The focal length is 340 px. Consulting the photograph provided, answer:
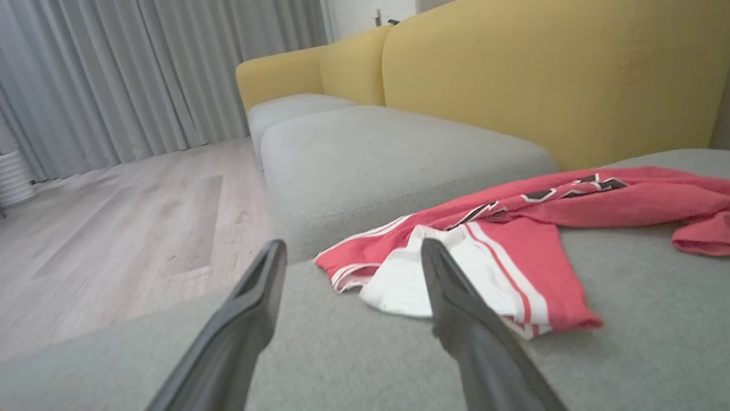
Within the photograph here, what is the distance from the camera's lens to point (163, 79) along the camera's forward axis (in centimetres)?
296.1

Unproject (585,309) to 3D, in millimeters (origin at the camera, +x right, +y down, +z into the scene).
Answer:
(128, 61, 196)

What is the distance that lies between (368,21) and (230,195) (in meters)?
1.459

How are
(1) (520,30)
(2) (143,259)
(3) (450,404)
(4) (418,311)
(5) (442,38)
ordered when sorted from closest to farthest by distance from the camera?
(3) (450,404) < (4) (418,311) < (1) (520,30) < (5) (442,38) < (2) (143,259)

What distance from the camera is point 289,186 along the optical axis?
0.697 meters

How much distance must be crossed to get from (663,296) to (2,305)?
168.4 cm

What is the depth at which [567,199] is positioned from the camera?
31.4 cm

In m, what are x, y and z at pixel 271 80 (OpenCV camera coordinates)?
(-0.708, -0.952, 2.595)

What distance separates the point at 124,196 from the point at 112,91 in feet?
4.688

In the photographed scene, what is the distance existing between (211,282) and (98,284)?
44.8cm

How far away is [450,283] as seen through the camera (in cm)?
8.5

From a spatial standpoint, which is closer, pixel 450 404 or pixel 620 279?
pixel 450 404

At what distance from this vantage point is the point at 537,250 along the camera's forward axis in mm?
280

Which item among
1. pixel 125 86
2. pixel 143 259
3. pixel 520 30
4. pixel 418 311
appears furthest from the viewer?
pixel 125 86

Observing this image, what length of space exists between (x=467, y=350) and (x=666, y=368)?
0.185 m

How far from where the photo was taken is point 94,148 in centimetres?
292.9

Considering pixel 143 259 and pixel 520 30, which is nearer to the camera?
pixel 520 30

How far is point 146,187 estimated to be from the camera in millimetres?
2129

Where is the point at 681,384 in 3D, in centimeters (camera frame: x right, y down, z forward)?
(16.5, 9.3, 17.0)

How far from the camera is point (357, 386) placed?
19.7 cm

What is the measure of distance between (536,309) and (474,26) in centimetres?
90.3

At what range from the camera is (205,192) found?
1.834m
